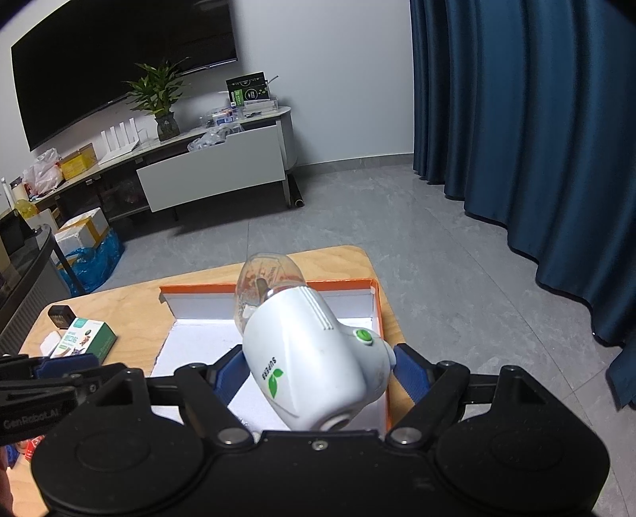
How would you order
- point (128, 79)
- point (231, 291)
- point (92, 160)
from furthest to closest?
point (92, 160) > point (128, 79) > point (231, 291)

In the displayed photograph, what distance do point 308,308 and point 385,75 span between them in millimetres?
1651

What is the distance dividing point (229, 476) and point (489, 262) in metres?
1.08

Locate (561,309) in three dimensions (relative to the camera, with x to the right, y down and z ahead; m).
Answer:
(0.774, 0.095, 0.721)

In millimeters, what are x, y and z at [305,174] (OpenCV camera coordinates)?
(-94, -616, 1651)

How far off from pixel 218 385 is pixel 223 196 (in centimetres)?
162.4

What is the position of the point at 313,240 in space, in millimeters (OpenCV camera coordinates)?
(-30, -156, 1141)

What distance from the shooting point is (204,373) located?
0.10 metres

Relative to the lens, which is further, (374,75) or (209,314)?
(374,75)

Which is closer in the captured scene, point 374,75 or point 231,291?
point 231,291

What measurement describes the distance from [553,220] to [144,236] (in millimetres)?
1792

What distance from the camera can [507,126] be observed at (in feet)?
2.71

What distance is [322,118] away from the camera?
1.44m

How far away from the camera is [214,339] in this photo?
0.942ft

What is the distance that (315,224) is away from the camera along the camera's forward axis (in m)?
1.22

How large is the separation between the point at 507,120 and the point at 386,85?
2.540ft

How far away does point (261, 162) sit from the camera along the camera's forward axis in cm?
109.9

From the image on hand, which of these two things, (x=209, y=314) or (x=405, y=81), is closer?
(x=209, y=314)

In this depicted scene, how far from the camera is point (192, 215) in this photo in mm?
1440

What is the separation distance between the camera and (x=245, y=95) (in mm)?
1207

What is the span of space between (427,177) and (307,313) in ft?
5.10

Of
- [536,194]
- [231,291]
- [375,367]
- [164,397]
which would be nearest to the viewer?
[164,397]

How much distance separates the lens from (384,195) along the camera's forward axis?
4.513ft
